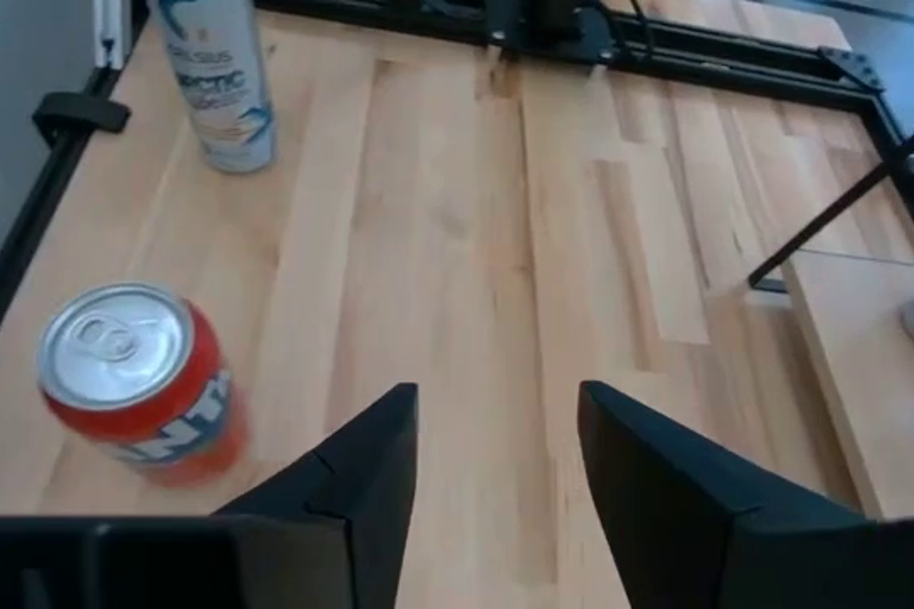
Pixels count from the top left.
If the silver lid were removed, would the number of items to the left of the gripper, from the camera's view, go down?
Yes

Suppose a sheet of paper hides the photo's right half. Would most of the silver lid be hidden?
No

